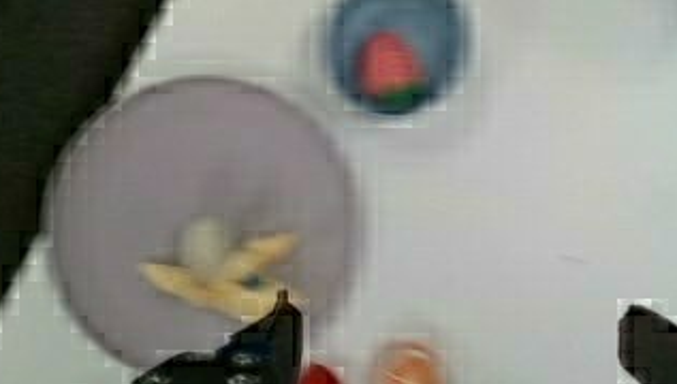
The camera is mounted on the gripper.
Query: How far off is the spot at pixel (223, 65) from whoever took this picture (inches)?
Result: 21 inches
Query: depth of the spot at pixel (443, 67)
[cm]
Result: 54 centimeters
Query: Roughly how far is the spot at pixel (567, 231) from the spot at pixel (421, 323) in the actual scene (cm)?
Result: 14 centimeters
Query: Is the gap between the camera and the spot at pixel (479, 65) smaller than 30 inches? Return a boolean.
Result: true
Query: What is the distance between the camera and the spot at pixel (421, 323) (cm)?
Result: 54 centimeters
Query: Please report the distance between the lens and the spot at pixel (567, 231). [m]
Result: 0.54 meters
